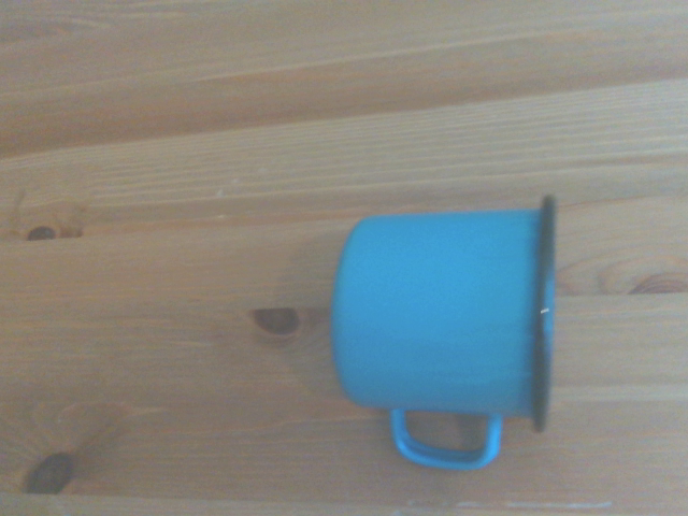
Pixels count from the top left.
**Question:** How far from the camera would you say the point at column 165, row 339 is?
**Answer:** 34.3 cm or so.

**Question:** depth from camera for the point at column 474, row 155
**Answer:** The depth is 33.6 cm.

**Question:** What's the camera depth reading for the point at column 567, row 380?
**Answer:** It's 29.2 cm away.

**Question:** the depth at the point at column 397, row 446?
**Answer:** Looks like 29.1 cm.

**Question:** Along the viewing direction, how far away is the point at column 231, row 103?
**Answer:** Roughly 38.0 cm.

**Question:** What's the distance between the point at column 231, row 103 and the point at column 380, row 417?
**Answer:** Roughly 19.8 cm.

